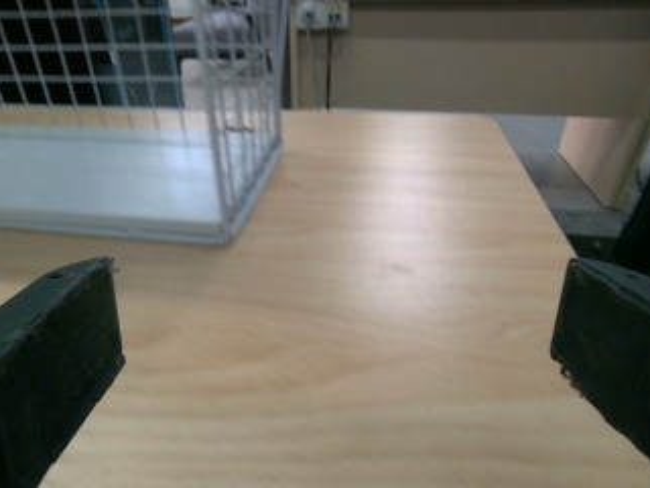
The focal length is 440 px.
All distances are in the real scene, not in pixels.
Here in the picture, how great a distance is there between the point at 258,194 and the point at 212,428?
0.178 meters

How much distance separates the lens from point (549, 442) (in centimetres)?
15.7

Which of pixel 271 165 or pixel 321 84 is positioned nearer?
pixel 271 165

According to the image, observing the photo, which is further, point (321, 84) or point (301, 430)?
point (321, 84)

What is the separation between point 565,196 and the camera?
1.689 m

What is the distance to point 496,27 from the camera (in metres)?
1.372

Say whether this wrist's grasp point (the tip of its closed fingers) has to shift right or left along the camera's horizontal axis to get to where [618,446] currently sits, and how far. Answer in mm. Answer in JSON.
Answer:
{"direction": "right", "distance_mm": 98}

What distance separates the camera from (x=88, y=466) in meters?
0.145

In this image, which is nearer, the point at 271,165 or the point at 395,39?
the point at 271,165

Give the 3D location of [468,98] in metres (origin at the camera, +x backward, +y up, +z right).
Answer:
(-1.465, 0.474, 0.463)

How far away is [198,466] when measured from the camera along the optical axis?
147 millimetres

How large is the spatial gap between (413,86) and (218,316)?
1.405 m

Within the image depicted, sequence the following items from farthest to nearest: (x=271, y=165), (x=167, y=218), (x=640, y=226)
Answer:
(x=640, y=226), (x=271, y=165), (x=167, y=218)

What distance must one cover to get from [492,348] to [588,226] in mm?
1544

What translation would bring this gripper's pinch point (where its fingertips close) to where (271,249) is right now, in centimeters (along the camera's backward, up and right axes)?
(-14.3, 0.4, -3.3)

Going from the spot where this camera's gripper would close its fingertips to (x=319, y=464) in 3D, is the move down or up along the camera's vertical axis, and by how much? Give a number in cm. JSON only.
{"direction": "down", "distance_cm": 6.8}

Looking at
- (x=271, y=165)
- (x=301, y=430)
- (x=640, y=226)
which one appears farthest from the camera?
(x=640, y=226)

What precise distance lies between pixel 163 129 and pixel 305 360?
0.996 feet

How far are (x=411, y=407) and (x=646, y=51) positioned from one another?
1618 mm

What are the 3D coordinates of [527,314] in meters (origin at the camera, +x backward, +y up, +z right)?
(-0.212, -0.033, 0.094)

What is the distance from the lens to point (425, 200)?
1.000 feet

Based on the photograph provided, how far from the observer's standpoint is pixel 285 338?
0.196 meters

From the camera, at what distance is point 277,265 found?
242 millimetres

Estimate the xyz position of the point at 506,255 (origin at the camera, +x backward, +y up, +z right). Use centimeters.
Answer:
(-25.2, -0.6, 10.1)

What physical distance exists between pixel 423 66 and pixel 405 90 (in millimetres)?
90

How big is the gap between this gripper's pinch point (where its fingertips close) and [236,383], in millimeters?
88

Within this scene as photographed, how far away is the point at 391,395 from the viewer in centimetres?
17.2
